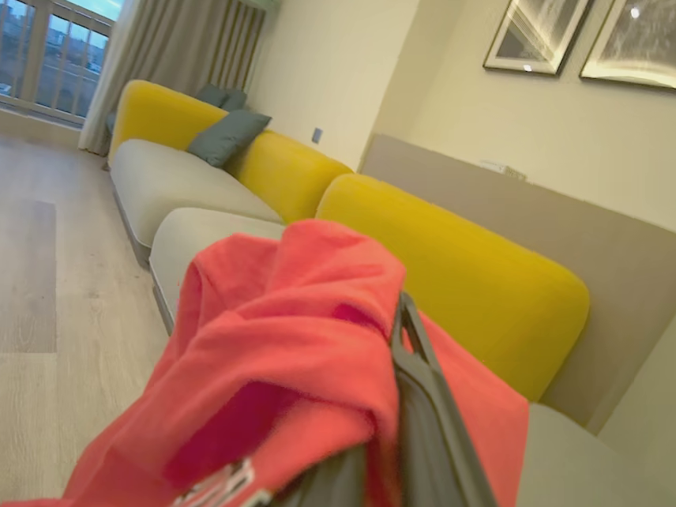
[INFO] nearer item, pixel (6,27) vs pixel (110,361): pixel (110,361)
[INFO] the yellow-backed sofa at (460,273) distance to camera: 3.8 feet
[INFO] pixel (321,186) camera depth: 6.3 feet
[INFO] depth separation pixel (411,259) to pixel (442,196): 1.0 feet
